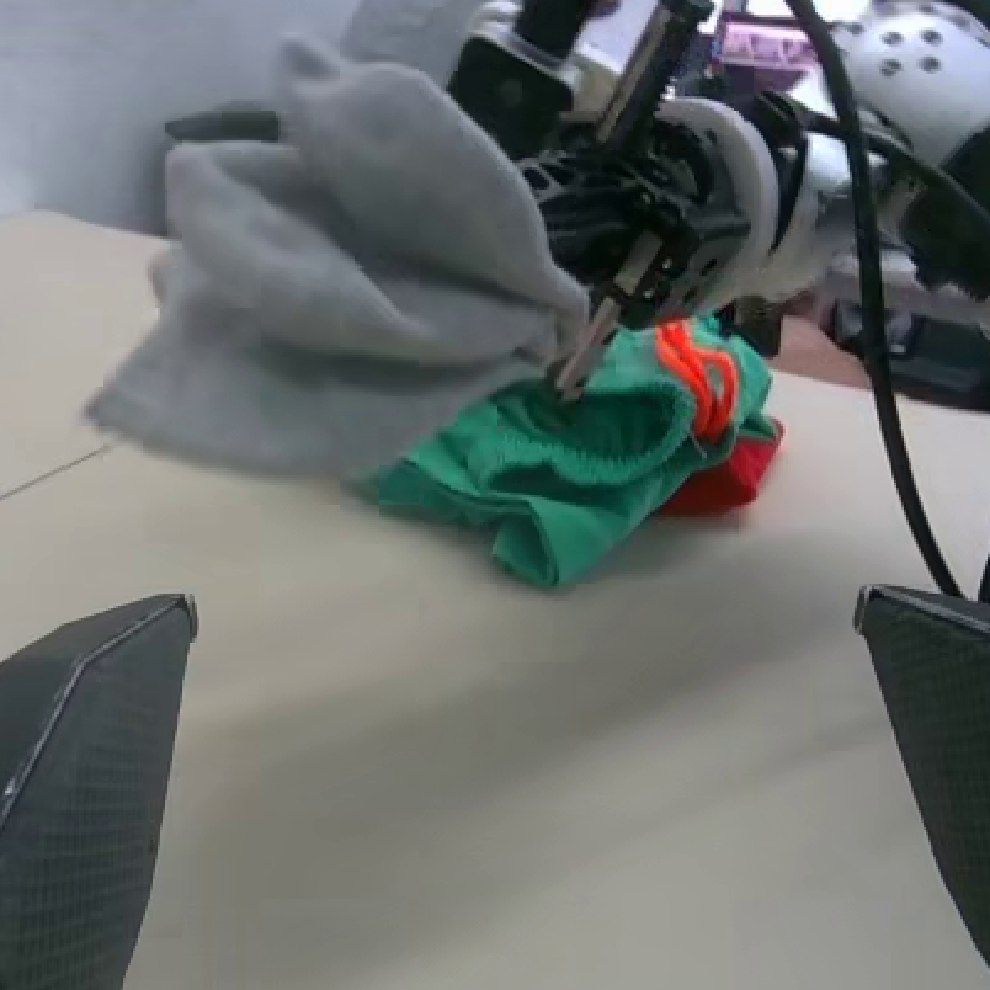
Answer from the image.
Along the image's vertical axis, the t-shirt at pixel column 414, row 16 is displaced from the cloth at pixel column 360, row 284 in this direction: up.
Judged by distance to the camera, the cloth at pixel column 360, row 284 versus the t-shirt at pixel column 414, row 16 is closer.
